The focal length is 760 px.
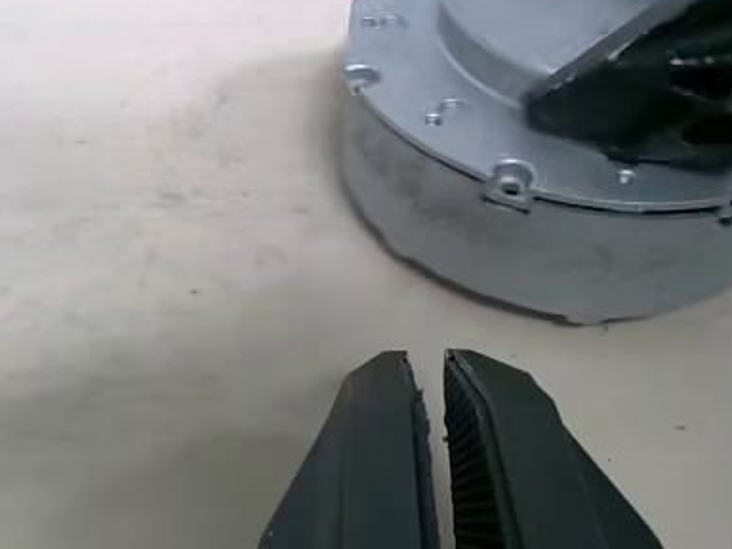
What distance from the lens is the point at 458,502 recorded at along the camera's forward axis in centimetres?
8.3

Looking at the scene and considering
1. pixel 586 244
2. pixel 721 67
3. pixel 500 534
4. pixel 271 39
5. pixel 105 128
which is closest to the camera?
pixel 500 534

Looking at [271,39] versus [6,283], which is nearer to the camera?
[6,283]

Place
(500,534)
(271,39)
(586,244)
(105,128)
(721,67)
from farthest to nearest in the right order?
(271,39)
(105,128)
(586,244)
(721,67)
(500,534)

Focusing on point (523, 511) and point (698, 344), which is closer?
point (523, 511)

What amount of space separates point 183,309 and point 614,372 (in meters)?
0.074

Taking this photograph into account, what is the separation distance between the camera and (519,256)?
0.410ft

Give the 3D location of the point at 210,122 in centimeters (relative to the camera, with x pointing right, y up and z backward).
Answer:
(-3.4, 3.3, -16.5)

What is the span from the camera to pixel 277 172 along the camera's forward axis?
15.7cm

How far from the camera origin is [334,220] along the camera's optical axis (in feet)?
0.488

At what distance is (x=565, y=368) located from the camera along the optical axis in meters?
0.128

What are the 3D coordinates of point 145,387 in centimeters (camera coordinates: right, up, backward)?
(-3.4, -1.8, -11.7)

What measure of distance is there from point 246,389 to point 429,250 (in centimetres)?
4.1

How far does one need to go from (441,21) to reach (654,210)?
0.053 meters

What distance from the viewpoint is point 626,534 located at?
0.211 ft

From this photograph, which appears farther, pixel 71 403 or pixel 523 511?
pixel 71 403

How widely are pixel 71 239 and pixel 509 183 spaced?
0.079m

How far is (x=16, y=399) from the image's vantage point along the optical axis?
11.3cm

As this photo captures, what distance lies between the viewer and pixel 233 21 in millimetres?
193

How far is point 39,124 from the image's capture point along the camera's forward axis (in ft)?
0.521

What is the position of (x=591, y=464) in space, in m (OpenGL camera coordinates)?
(0.022, -0.018, -0.071)

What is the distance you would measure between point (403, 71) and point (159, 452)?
0.076m
